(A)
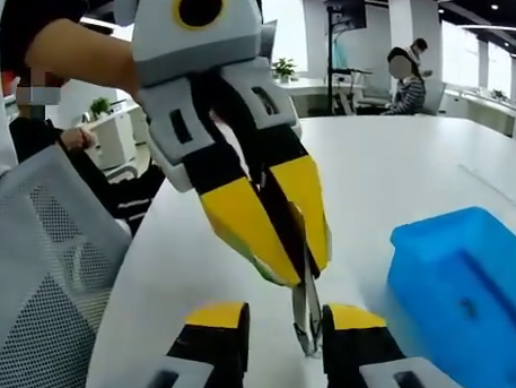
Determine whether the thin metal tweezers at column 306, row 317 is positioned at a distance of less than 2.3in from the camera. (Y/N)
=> N.
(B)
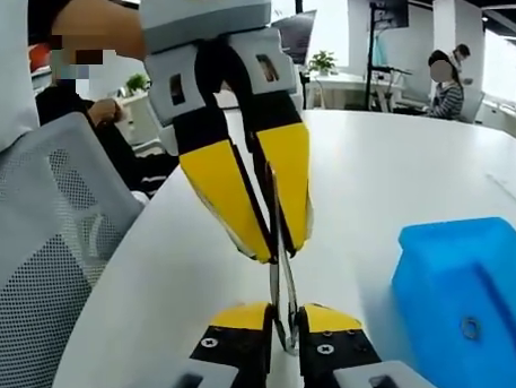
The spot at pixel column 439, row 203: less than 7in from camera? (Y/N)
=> N.
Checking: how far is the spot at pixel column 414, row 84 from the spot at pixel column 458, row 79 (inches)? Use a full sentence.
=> As the crow flies, the spot at pixel column 414, row 84 to the spot at pixel column 458, row 79 is 99.8in.
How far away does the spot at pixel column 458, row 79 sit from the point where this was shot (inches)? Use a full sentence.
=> The distance between the lens and the spot at pixel column 458, row 79 is 50.2in.
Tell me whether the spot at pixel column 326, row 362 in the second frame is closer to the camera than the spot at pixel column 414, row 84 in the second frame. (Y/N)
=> Y.
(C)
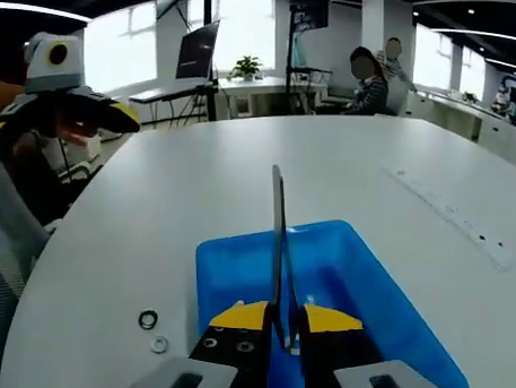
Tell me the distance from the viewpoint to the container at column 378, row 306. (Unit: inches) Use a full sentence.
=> Seen from the camera, the container at column 378, row 306 lies at a depth of 5.3in.
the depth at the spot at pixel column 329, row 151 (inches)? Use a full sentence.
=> The camera is separated from the spot at pixel column 329, row 151 by 18.4in.
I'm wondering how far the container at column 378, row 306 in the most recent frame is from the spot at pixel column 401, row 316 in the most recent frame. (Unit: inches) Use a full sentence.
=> A straight line from the spot at pixel column 401, row 316 in the most recent frame to the container at column 378, row 306 in the most recent frame would be 0.9in long.
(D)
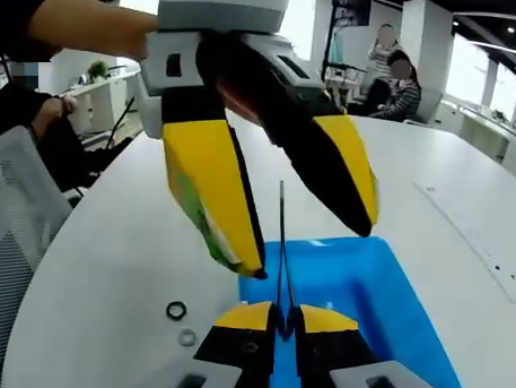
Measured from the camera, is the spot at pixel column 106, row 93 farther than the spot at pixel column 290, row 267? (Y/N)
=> Y.
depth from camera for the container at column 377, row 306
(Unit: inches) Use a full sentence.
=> Relative to the camera, the container at column 377, row 306 sits at a depth of 6.6in.
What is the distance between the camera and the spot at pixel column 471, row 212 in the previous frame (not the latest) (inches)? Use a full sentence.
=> Measured from the camera, the spot at pixel column 471, row 212 in the previous frame (not the latest) is 10.1in away.
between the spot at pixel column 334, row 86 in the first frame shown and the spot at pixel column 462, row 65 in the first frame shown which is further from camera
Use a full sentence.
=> As for the spot at pixel column 334, row 86 in the first frame shown and the spot at pixel column 462, row 65 in the first frame shown, the farther away is the spot at pixel column 462, row 65 in the first frame shown.
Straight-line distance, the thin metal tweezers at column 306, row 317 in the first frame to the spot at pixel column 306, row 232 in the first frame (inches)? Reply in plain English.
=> Straight-line distance, the thin metal tweezers at column 306, row 317 in the first frame to the spot at pixel column 306, row 232 in the first frame: 1.7in.
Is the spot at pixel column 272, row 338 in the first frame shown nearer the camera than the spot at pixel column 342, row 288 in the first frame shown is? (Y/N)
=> Y.
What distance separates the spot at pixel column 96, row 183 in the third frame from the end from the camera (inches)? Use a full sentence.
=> The estimated depth of the spot at pixel column 96, row 183 in the third frame from the end from the camera is 9.6in.
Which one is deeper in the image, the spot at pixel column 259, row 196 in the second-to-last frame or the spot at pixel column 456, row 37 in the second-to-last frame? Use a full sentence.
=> Seen from the camera, of the spot at pixel column 456, row 37 in the second-to-last frame and the spot at pixel column 259, row 196 in the second-to-last frame the further one is the spot at pixel column 456, row 37 in the second-to-last frame.
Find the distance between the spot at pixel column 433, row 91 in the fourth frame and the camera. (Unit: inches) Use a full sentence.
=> From where the picture was taken, the spot at pixel column 433, row 91 in the fourth frame is about 63.6in away.
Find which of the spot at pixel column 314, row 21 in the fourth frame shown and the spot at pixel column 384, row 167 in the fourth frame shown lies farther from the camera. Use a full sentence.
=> Looking at the spot at pixel column 314, row 21 in the fourth frame shown and the spot at pixel column 384, row 167 in the fourth frame shown, the one further back is the spot at pixel column 314, row 21 in the fourth frame shown.
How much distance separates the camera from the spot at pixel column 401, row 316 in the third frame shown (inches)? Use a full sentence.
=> By my estimate, the spot at pixel column 401, row 316 in the third frame shown is 4.4in from the camera.
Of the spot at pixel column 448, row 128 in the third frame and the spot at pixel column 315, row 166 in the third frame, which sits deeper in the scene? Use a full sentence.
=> Between the spot at pixel column 448, row 128 in the third frame and the spot at pixel column 315, row 166 in the third frame, the object deeper in the scene is the spot at pixel column 448, row 128 in the third frame.
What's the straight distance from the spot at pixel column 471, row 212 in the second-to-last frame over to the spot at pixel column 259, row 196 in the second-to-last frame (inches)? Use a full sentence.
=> The distance separating the spot at pixel column 471, row 212 in the second-to-last frame and the spot at pixel column 259, row 196 in the second-to-last frame is roughly 13.0in.
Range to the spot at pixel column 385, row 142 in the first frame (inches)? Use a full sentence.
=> The distance from the camera to the spot at pixel column 385, row 142 in the first frame is 19.1in.
